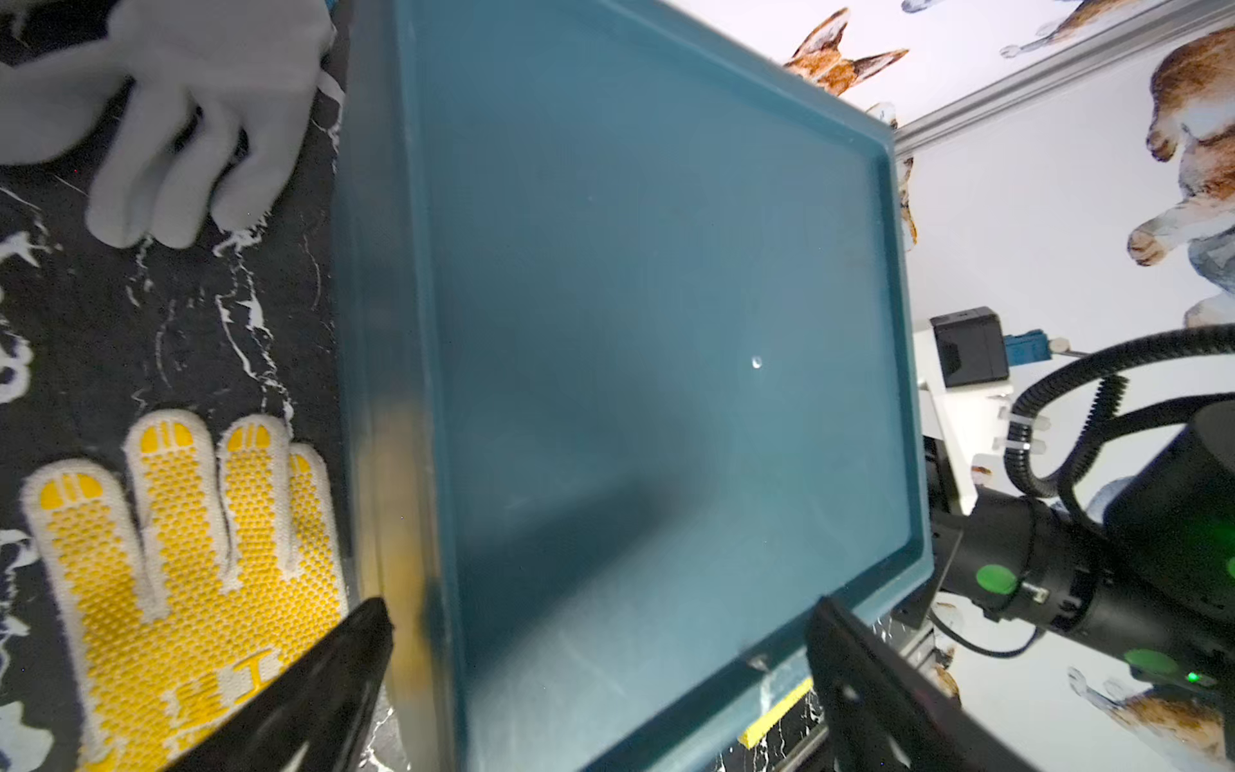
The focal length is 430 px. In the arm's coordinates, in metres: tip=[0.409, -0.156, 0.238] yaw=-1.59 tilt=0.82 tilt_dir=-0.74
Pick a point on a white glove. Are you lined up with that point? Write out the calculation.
White glove: pixel (187, 100)
Spot straight below the gripper: (604, 621)
Offset right in the image ≈ -0.112 m
Offset up in the image ≈ 0.191 m
Image right, in the arm's axes = (cos(yaw), sin(yaw)) = (cos(-1.59), sin(-1.59)) = (-0.019, -1.000)
Image up, in the arm's axes = (-sin(yaw), cos(yaw)) = (1.000, -0.019)
Move = offset right · image right + offset up · image up = -0.112 · (-0.019, -1.000) + 0.191 · (1.000, -0.019) = (0.193, 0.108) m
Goal = tip + move = (0.409, -0.156) + (0.193, 0.108) = (0.602, -0.048) m
Length of the move = √(0.193² + 0.108²) = 0.221 m
Lined up (within 0.02 m)? 0.221 ≥ 0.02, so no
